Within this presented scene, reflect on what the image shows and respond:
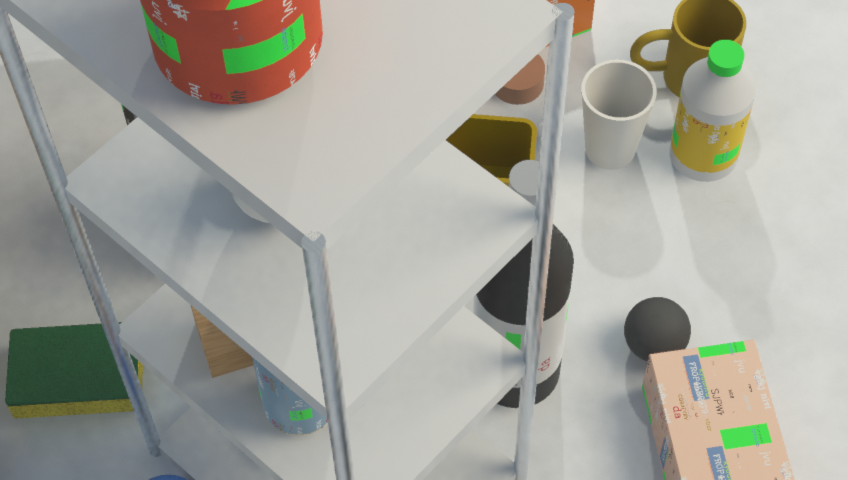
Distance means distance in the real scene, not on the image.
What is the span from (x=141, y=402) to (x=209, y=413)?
0.483 ft

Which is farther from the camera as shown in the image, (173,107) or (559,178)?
(559,178)

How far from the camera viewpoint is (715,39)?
1.604 m

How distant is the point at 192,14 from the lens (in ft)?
2.561

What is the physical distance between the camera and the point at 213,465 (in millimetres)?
1391

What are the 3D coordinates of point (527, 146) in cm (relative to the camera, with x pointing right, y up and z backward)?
(9.3, 8.4, -151.8)

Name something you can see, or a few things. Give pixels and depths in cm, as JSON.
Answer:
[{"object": "ball", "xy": [656, 327], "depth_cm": 140.9}, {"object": "sponge", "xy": [64, 372], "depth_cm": 142.0}]

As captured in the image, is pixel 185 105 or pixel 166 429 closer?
pixel 185 105

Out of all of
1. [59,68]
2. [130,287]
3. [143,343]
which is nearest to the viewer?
[143,343]

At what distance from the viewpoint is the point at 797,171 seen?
1551mm

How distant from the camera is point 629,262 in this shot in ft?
4.935

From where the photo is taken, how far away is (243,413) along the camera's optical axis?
1196mm

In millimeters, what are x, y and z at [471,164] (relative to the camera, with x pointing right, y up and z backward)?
(30, 48, -1064)

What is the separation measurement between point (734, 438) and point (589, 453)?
12.8 centimetres

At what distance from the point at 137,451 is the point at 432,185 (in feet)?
1.589

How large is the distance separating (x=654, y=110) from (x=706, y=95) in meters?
0.138

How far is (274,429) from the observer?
1190 millimetres

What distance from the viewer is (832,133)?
157.2 centimetres
